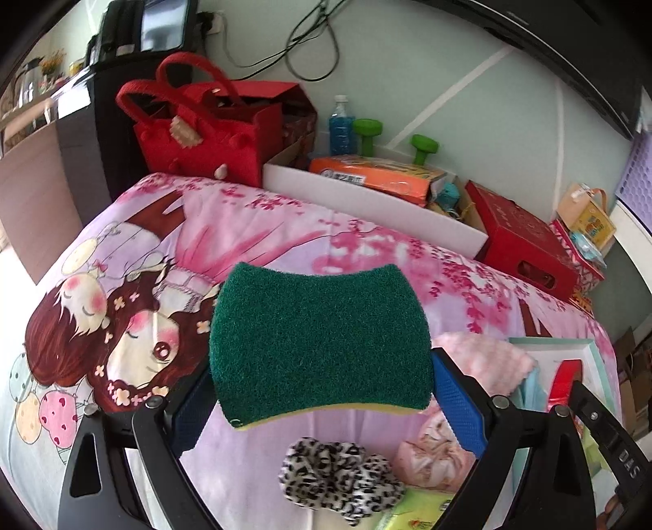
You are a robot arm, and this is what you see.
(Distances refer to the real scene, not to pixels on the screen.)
How far are pixel (488, 312) and pixel (494, 332) from each other? Tell me briefly.
Around 3 centimeters, point to point.

Which is closer to the camera if you compare pixel (343, 76) and pixel (317, 307)? Answer in a sentence.
That's pixel (317, 307).

what depth is pixel (494, 332) at
Tell me briefly.
Approximately 27 centimeters.

Estimate the camera's range to pixel (492, 218). Tell me briefly.
About 42 centimeters from the camera.

Say how far pixel (317, 307) is from pixel (492, 218). Tell me briefly.
Around 49 centimeters, point to point.

Say whether pixel (488, 312) sits closer to the lens than pixel (205, 296) does. Return a boolean.
False

I want to know how far pixel (332, 243) is from the camera. Tell me briefly.
Roughly 32 centimeters.

How far does pixel (205, 296) sit from pixel (332, 243)? Answer in a sentence.
The distance is about 17 centimeters.

